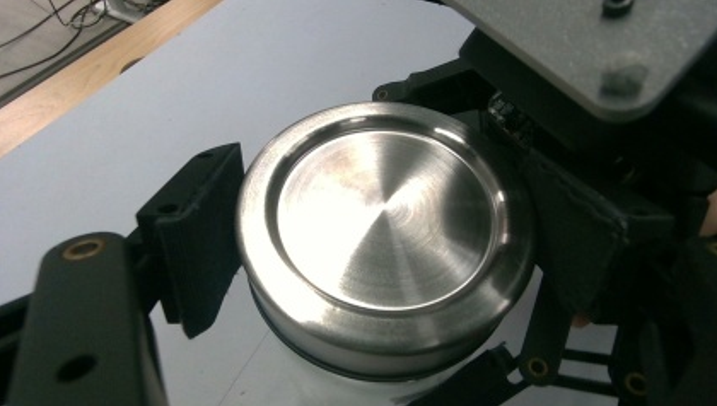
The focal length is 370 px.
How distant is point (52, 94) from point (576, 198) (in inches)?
20.50

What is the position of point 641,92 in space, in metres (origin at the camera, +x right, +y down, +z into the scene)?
(0.050, -0.019, 0.065)

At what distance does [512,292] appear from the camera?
0.081m

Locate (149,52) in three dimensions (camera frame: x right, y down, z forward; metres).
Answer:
(-0.256, -0.185, 0.447)

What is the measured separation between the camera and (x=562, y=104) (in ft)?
0.306

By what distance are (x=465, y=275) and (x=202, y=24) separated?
1.627 feet

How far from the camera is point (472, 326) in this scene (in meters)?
0.076

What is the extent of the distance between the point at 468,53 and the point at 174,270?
0.094 m

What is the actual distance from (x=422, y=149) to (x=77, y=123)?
0.401 metres

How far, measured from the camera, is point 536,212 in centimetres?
9.3

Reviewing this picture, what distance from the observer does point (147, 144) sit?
340 millimetres

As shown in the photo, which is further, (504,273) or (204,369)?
(204,369)

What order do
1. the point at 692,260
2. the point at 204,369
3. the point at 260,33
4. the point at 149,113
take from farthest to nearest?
the point at 260,33
the point at 149,113
the point at 204,369
the point at 692,260

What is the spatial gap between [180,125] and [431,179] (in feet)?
1.073

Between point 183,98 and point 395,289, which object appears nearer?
point 395,289

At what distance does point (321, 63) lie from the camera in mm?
397

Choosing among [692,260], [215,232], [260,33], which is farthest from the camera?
[260,33]

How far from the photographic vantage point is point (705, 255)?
0.065 metres

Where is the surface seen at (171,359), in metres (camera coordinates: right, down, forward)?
(-0.117, 0.098, 0.230)

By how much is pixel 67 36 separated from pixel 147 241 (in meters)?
1.836

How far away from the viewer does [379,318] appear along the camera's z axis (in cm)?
7.6

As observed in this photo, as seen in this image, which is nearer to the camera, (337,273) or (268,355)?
(337,273)

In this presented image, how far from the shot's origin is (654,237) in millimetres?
70
